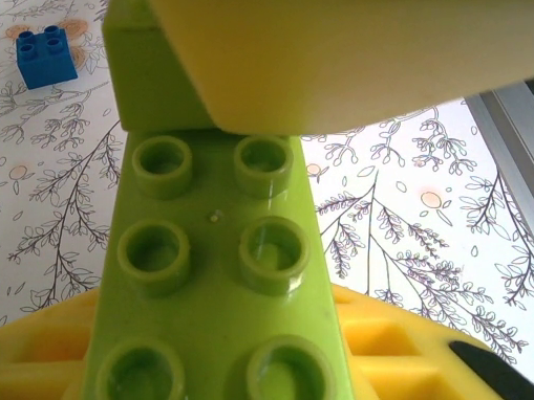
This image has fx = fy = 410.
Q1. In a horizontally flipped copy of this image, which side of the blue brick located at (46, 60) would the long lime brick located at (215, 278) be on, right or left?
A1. left

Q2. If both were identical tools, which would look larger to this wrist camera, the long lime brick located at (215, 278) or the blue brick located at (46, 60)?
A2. the long lime brick

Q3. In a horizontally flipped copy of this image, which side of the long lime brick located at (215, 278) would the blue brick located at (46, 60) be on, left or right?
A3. right

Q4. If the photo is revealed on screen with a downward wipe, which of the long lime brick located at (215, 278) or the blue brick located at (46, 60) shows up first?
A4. the blue brick

